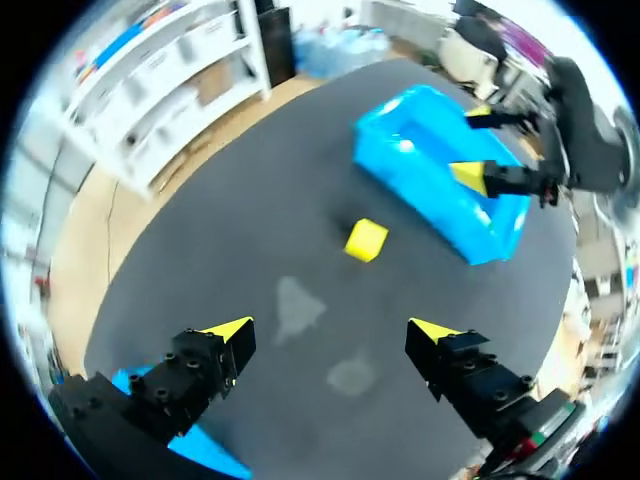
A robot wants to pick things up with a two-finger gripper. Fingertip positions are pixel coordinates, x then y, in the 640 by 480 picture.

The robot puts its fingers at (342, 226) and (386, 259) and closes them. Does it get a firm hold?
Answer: Yes

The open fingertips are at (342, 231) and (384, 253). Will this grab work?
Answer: Yes

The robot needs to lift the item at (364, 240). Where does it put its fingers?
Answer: [[341, 232], [384, 253]]

